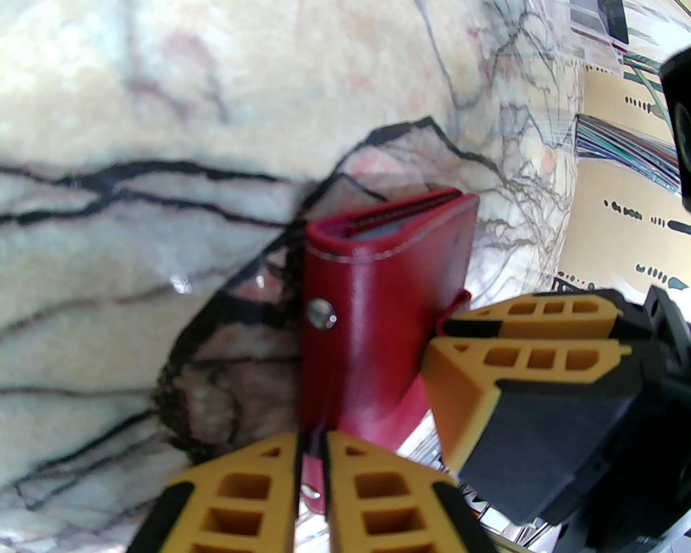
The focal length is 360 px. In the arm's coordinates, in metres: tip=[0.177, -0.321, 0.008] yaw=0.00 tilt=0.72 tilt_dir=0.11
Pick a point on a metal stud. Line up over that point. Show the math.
Metal stud: pixel (320, 316)
Spot straight below the gripper: (287, 426)
Error right in the picture ~ 0.000 m
Error up in the picture ~ 0.041 m
Picture right, in the arm's axes = (cos(yaw), sin(yaw)) = (cos(0.00), sin(0.00)) = (1.000, 0.000)
Picture up, in the arm's axes = (-sin(yaw), cos(yaw)) = (0.000, 1.000)
Move = error right * picture right + error up * picture up = 0.000 * (1.000, 0.000) + 0.041 * (0.000, 1.000) = (0.000, 0.041) m
Target = tip + move = (0.177, -0.321) + (0.000, 0.041) = (0.177, -0.280) m
Distance to move = sqrt(0.000**2 + 0.041**2) = 0.041 m
Lined up before the move (within 0.02 m)? 0.041 >= 0.02, so no
